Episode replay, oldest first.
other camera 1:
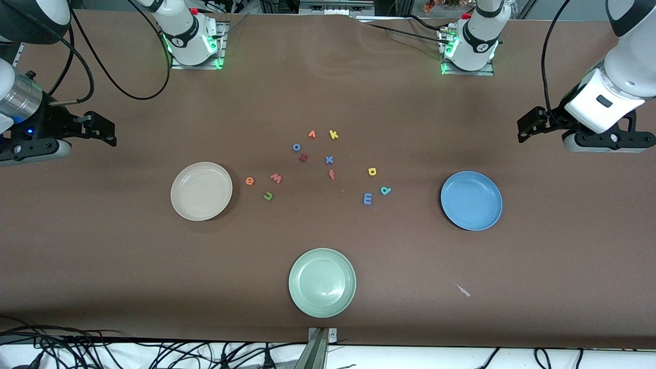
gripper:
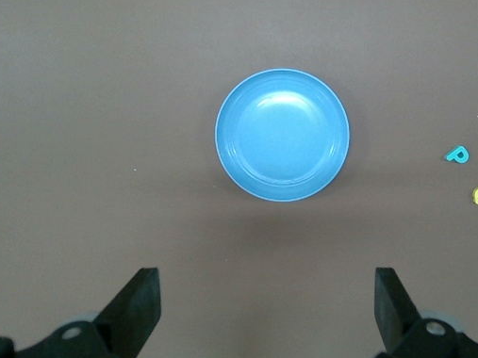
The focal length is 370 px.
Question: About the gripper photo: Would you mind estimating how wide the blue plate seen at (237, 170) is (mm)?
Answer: For the blue plate seen at (237, 170), the width is 198 millimeters.

